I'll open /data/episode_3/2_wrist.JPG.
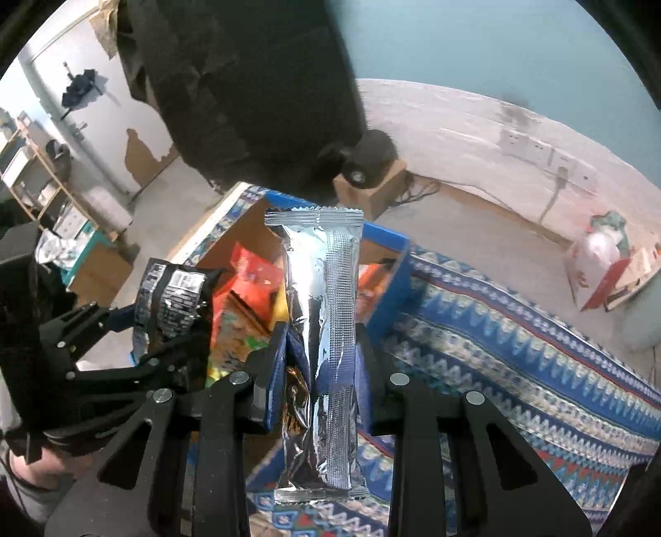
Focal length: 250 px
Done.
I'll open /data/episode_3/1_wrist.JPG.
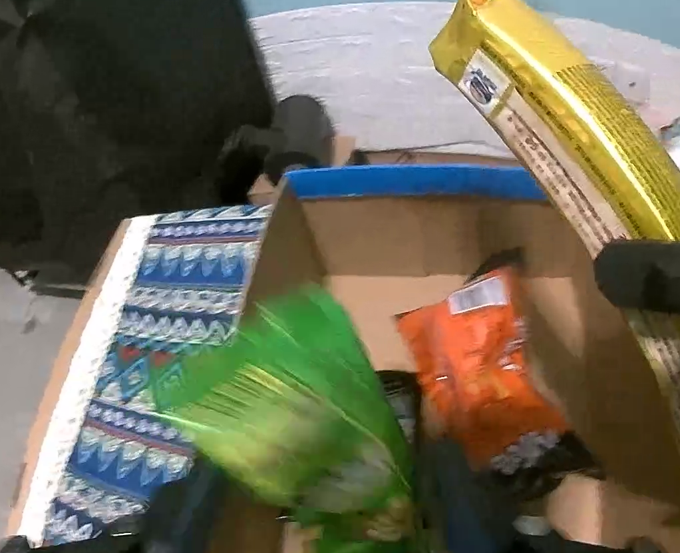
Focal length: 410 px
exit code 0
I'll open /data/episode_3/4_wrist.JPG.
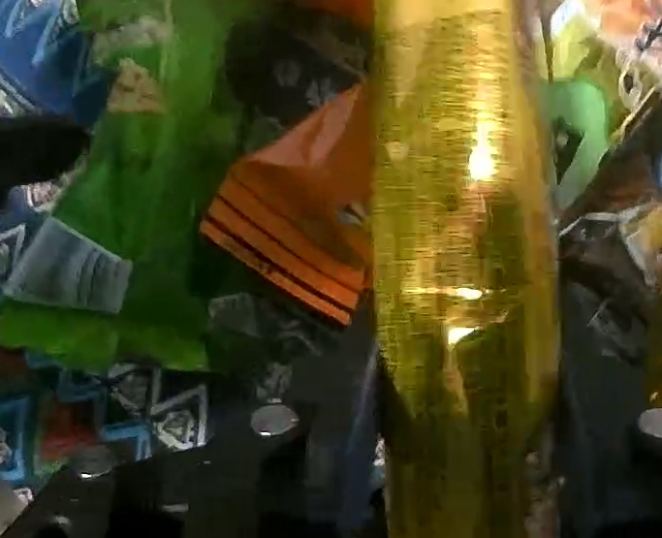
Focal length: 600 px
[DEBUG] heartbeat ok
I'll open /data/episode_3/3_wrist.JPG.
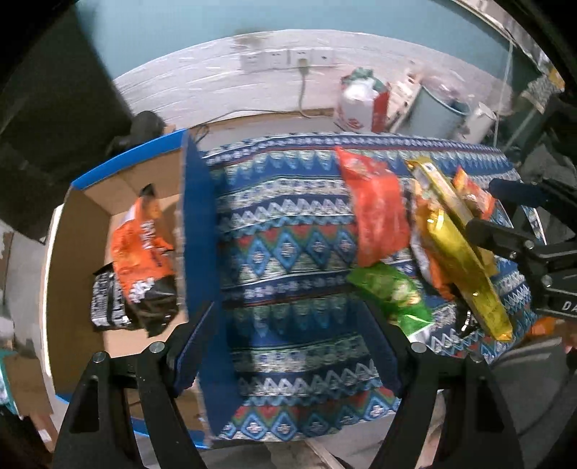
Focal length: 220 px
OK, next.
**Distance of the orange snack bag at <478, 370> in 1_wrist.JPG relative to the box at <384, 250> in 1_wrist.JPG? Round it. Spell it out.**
fourteen centimetres

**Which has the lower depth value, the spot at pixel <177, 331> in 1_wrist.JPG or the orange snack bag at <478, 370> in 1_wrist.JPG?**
the orange snack bag at <478, 370> in 1_wrist.JPG

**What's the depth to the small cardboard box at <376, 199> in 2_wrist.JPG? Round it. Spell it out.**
eighty-two centimetres

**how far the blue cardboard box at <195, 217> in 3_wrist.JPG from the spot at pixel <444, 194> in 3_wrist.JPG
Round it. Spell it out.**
thirty-two centimetres

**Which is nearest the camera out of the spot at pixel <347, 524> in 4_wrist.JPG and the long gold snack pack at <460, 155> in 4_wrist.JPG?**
the spot at pixel <347, 524> in 4_wrist.JPG

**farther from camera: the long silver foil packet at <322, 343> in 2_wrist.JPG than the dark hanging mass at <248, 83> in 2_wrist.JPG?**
no

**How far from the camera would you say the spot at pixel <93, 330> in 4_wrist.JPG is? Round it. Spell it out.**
fifteen centimetres

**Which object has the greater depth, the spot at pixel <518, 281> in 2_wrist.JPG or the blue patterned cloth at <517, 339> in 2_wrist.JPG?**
the spot at pixel <518, 281> in 2_wrist.JPG

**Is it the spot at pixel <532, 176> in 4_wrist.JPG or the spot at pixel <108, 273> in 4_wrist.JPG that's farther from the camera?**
the spot at pixel <108, 273> in 4_wrist.JPG

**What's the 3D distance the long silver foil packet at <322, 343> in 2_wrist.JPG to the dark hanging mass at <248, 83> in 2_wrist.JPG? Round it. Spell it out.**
sixty-three centimetres

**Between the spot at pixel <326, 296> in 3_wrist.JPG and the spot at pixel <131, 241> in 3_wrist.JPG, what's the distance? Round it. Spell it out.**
twenty-three centimetres

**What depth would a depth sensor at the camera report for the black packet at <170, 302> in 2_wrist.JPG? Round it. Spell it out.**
sixteen centimetres

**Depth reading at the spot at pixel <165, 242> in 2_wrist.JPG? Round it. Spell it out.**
one hundred twenty-five centimetres

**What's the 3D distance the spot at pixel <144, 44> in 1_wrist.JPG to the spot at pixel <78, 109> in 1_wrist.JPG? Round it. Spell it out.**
fifteen centimetres

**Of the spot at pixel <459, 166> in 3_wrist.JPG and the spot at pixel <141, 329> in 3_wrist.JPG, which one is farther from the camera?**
the spot at pixel <459, 166> in 3_wrist.JPG

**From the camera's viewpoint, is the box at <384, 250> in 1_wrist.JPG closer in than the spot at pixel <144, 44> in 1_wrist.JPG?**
yes

